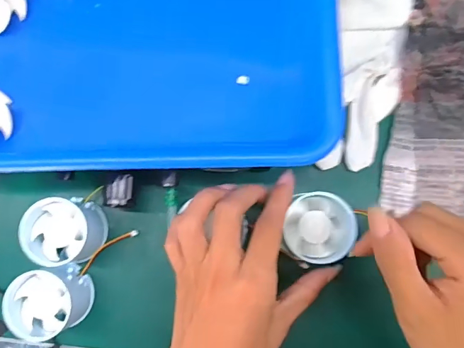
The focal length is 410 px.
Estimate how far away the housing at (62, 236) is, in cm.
33.8
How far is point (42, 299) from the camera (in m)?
0.305
